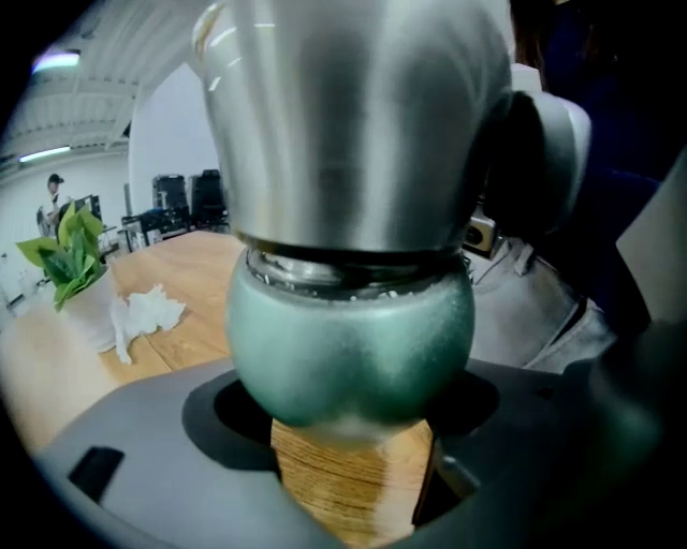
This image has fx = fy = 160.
Question: If you measured from the camera, would the spot at pixel <424, 317> or the spot at pixel <222, 313> be closer? Reply in plain English.
Answer: In the comparison between the spot at pixel <424, 317> and the spot at pixel <222, 313>, the closer to the camera is the spot at pixel <424, 317>.

Question: Estimate depth: the spot at pixel <435, 297>. Report lengths in cm. Reply in plain English.
Answer: Seen from the camera, the spot at pixel <435, 297> lies at a depth of 5.7 cm.

Question: What is the depth value of the spot at pixel <252, 323> in cm? Reply in plain English.
Answer: The distance from the camera to the spot at pixel <252, 323> is 5.4 cm.

